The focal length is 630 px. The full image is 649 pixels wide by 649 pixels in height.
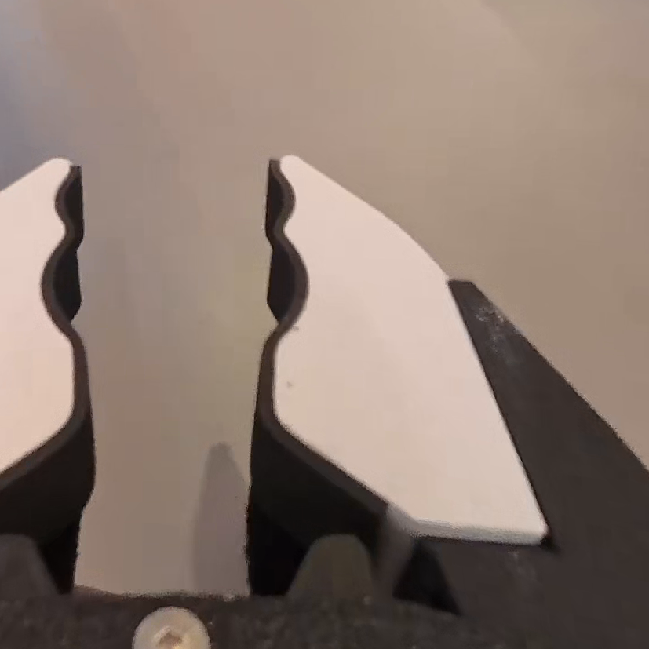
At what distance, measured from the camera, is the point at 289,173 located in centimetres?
11.6

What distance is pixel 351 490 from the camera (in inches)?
2.80

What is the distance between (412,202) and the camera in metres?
0.247

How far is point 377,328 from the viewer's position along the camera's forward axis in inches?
3.51

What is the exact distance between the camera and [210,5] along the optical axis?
281mm
